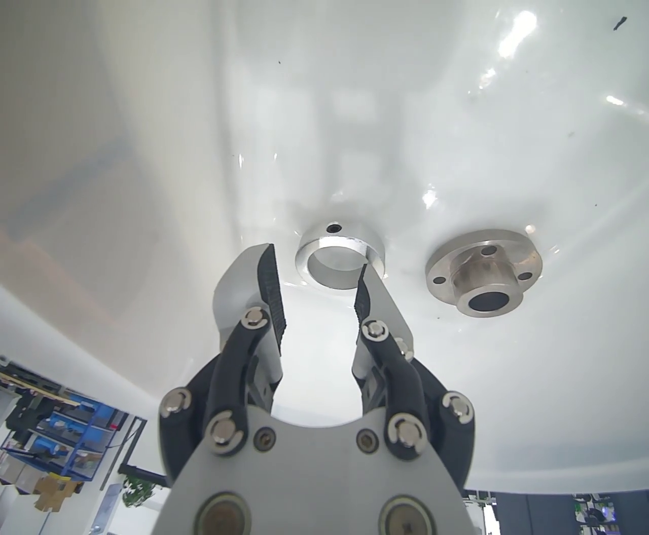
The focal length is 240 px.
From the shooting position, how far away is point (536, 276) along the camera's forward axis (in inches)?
4.64

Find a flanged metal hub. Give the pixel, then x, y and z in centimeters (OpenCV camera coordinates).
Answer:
(483, 279), at (8.1, 0.4, 11.5)

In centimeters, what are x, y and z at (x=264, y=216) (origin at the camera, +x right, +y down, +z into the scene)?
(-2.8, -3.0, 13.4)

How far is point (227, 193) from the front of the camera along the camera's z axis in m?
0.13

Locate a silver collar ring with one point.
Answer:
[355, 239]

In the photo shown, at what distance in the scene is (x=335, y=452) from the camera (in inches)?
2.18

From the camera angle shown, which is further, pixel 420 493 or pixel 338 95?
pixel 338 95

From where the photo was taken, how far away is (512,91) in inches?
2.96

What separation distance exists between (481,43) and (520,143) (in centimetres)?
3.9

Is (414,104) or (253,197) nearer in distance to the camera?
(414,104)

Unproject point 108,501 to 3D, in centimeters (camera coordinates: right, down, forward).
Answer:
(-302.0, 335.7, 309.3)

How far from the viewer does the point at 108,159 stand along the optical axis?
0.333ft

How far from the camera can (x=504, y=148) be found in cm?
8.9

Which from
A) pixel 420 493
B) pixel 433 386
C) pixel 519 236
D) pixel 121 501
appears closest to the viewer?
pixel 420 493

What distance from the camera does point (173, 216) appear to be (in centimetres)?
14.5

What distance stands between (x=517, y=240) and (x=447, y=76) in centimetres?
8.2

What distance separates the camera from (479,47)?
69mm

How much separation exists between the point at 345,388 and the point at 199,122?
35.2 cm

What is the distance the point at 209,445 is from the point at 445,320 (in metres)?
0.17
